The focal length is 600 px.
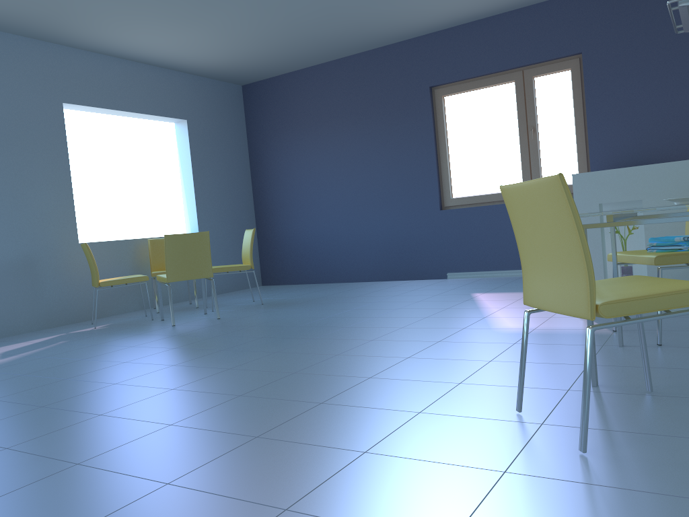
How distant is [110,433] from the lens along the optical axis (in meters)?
2.02

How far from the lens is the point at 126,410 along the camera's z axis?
2295 millimetres

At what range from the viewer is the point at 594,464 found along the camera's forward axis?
4.66ft

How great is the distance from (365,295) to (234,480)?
388cm

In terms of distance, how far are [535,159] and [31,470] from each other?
4.99 metres

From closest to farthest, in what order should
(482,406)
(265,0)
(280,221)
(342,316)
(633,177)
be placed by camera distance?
1. (482,406)
2. (633,177)
3. (342,316)
4. (265,0)
5. (280,221)

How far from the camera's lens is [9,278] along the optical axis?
16.0ft

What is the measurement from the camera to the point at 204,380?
8.73 ft

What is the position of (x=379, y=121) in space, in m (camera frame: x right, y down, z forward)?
(0.37, -1.47, 6.42)

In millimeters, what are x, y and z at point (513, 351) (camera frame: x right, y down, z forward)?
(757, 414, 2671)

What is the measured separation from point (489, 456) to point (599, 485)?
28 cm

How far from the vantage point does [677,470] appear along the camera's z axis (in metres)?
1.35

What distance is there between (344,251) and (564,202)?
5.37 meters

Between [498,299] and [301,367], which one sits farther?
[498,299]

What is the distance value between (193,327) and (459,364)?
2.45 m

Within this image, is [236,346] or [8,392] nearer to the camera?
[8,392]

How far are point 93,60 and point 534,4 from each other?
415 cm

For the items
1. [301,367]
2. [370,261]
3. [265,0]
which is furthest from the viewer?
[370,261]

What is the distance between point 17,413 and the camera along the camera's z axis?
2.40 metres

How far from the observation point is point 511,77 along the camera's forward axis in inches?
224

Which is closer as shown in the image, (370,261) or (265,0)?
(265,0)

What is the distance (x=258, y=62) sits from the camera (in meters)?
6.47

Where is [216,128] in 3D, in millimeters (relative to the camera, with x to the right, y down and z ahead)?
(-1493, -1517, 6988)
